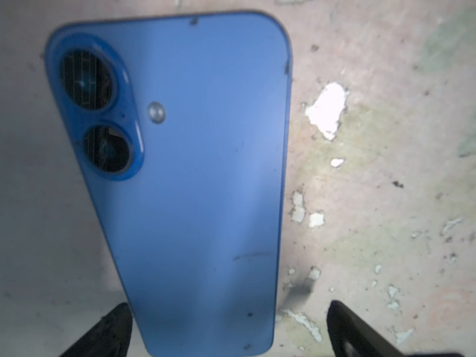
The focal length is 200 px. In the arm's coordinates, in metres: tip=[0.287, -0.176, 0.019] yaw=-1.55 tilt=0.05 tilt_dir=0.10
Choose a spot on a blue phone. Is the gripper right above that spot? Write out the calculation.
Blue phone: pixel (171, 91)
Where the gripper would land: (226, 300)
Offset right in the picture ≈ -0.017 m
Offset up in the picture ≈ 0.086 m
Picture right, in the arm's axes = (cos(yaw), sin(yaw)) = (cos(-1.55), sin(-1.55)) = (0.021, -1.000)
Picture up, in the arm's axes = (-sin(yaw), cos(yaw)) = (1.000, 0.021)
Move = offset right × picture right + offset up × picture up = -0.017 × (0.021, -1.000) + 0.086 × (1.000, 0.021) = (0.086, 0.019) m
Goal = tip + move = (0.287, -0.176) + (0.086, 0.019) = (0.373, -0.157) m
Length of the move = √(0.086² + 0.019²) = 0.088 m
Lined up (within 0.02 m)? 0.088 ≥ 0.02, so no
